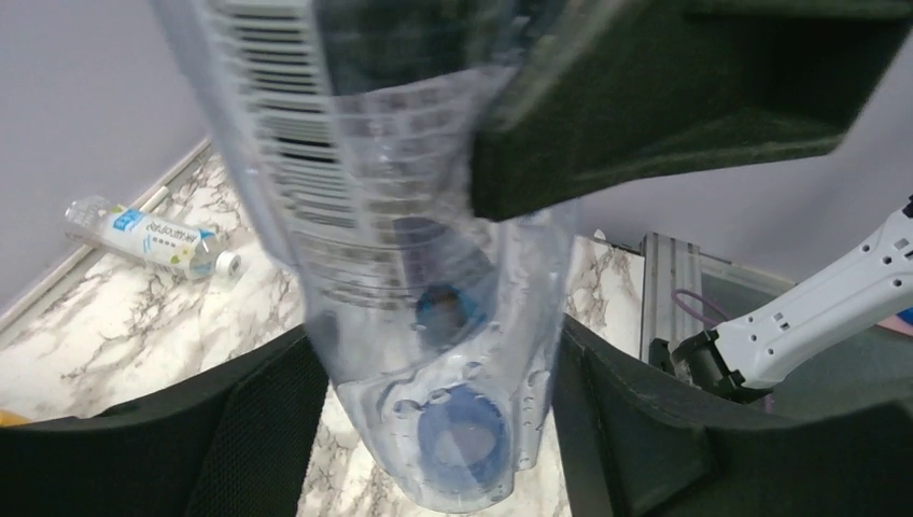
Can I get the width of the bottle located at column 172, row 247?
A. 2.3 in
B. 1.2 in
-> A
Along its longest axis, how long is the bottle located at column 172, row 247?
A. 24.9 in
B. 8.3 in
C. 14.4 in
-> B
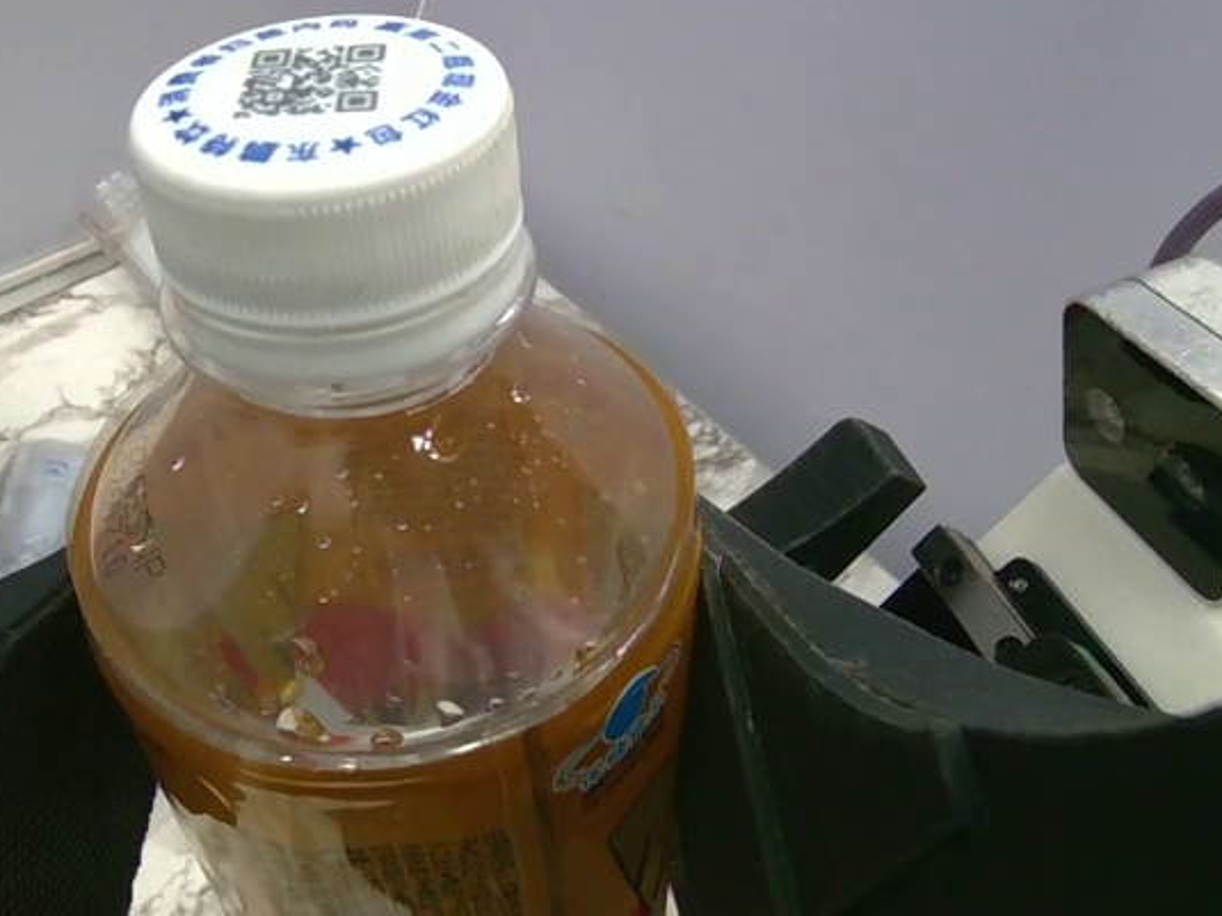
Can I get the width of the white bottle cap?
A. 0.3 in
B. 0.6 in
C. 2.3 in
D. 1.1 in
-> D
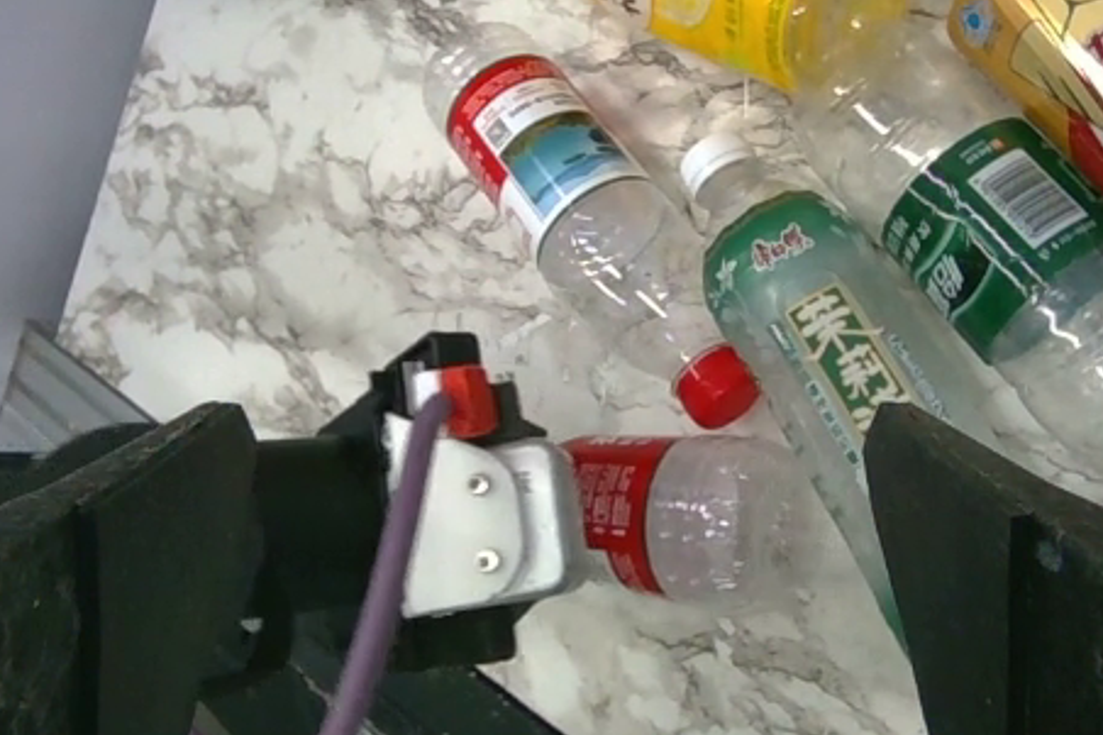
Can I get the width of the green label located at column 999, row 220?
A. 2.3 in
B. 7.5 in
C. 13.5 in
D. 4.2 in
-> A
